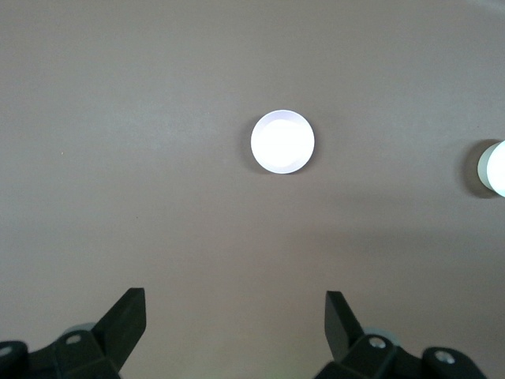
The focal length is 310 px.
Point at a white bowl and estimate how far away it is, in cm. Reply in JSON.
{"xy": [282, 134], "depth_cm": 61.2}
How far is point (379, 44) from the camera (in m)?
0.595
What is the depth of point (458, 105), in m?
0.600
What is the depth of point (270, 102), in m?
0.619
